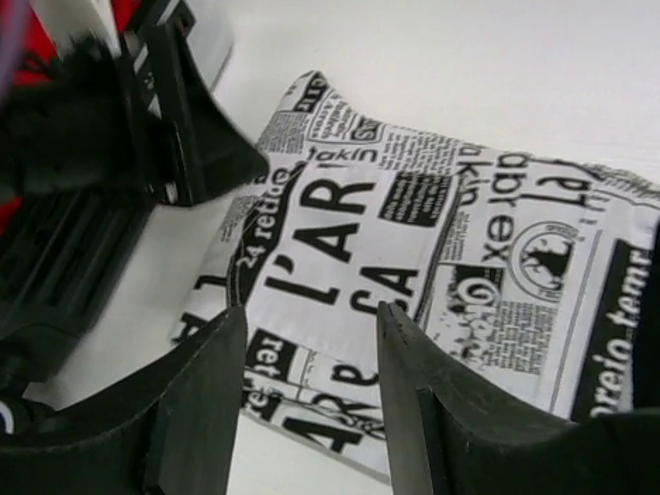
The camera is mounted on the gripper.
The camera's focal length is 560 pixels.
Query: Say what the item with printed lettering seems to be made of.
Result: It seems to be made of thin fabric.
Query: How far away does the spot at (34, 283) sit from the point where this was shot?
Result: about 380 millimeters
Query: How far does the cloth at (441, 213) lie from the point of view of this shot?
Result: about 368 millimeters
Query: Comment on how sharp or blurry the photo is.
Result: The image is somewhat soft overall, and the dark object at the upper left is noticeably blurred.
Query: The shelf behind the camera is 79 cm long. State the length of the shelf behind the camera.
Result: The shelf behind the camera is 79 cm long.
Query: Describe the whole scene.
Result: A black-and-white cloth with a newspaper-style print lies on a plain white surface. Dark gripper fingers reach in from the bottom edge, and other black equipment with a bit of red behind it fills the left side.
